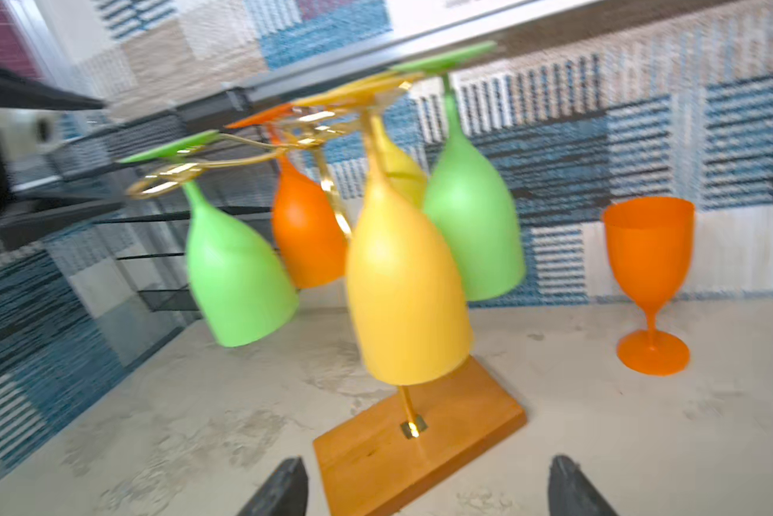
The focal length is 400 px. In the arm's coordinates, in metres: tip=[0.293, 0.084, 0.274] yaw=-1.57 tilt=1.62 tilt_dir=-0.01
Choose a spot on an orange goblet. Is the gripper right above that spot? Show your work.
Orange goblet: pixel (638, 252)
Going straight down, the gripper lands: below the image
Error right in the image ≈ 0.187 m
Error up in the image ≈ 0.288 m
Image right, in the arm's axes = (cos(yaw), sin(yaw)) = (cos(-1.57), sin(-1.57)) = (0.001, -1.000)
Image up, in the arm's axes = (-sin(yaw), cos(yaw)) = (1.000, 0.001)
Move = error right × image right + error up × image up = 0.187 × (0.001, -1.000) + 0.288 × (1.000, 0.001) = (0.288, -0.187) m
Goal = tip + move = (0.293, 0.084) + (0.288, -0.187) = (0.581, -0.103) m
Length of the move = √(0.288² + (-0.187)²) = 0.343 m
Lined up (within 0.02 m)? 0.343 ≥ 0.02, so no
